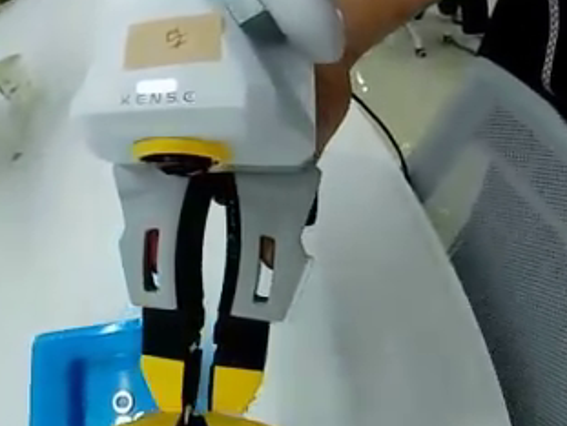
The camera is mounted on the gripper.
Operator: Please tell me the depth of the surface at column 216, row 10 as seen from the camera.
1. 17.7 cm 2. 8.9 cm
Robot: 2
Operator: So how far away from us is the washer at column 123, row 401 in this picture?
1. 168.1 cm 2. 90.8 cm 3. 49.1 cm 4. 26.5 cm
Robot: 4
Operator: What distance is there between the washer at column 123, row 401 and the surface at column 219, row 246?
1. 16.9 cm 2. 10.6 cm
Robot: 1
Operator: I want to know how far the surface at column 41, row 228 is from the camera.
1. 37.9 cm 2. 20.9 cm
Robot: 1
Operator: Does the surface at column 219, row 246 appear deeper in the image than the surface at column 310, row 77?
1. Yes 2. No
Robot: 1
